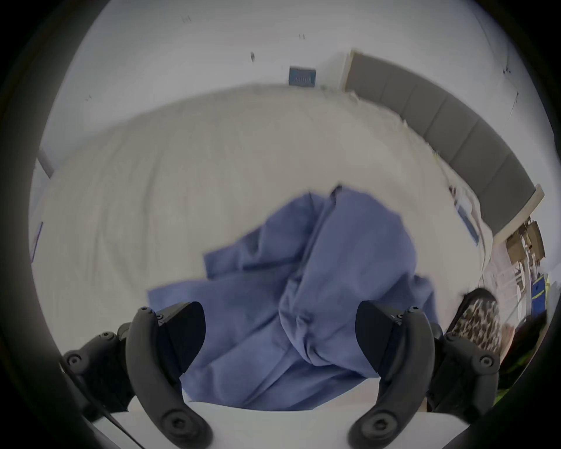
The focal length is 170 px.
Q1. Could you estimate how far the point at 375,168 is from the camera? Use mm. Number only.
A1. 334

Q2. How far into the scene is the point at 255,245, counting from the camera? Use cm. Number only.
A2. 20.9

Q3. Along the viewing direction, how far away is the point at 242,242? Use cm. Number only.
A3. 21.0

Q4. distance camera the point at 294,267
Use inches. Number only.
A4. 7.7

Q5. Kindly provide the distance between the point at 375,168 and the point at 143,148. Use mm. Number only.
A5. 607

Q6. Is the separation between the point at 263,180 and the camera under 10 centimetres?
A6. no

